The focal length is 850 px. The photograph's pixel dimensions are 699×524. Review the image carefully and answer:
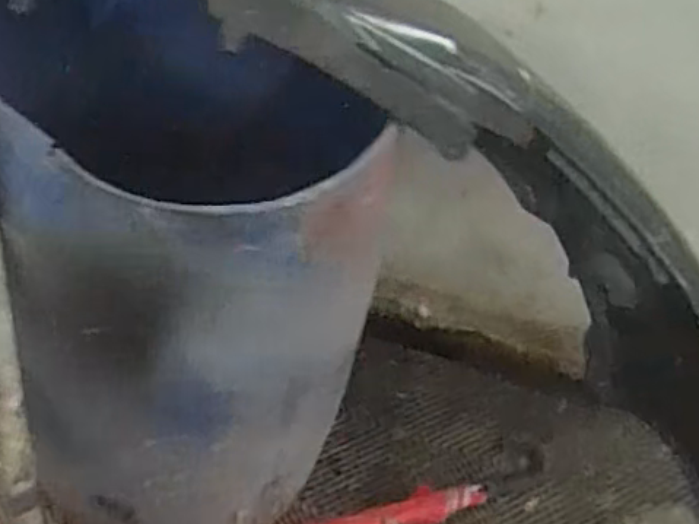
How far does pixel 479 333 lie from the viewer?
6.452 ft

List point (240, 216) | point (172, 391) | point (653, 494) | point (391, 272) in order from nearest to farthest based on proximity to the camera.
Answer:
point (240, 216)
point (172, 391)
point (653, 494)
point (391, 272)

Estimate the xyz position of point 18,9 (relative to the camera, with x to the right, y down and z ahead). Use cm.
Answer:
(-40.1, -30.6, 98.0)

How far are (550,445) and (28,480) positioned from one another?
1.044m

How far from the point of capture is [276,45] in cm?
93.9

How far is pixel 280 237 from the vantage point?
0.869m

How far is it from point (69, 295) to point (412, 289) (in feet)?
3.643

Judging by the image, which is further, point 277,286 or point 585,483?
point 585,483

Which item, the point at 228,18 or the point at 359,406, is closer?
the point at 228,18

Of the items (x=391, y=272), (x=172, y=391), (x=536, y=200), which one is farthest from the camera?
(x=391, y=272)

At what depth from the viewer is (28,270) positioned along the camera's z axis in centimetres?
95.1

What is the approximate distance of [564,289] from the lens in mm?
1831

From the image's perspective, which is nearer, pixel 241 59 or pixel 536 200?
pixel 241 59

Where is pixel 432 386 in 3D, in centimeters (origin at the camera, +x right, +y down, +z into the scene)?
(16.8, 25.5, 182.1)

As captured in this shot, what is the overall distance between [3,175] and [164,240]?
197mm

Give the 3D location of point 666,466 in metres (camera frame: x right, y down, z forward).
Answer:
(0.571, 0.370, 1.663)

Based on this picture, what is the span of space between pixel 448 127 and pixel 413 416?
91.5 cm

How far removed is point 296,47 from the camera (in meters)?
0.935

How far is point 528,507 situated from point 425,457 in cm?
20.0

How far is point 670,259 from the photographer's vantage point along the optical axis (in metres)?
1.083

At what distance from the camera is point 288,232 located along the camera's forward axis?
0.871m

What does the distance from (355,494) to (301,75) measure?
91.0 cm

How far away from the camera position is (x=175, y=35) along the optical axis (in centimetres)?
97.0
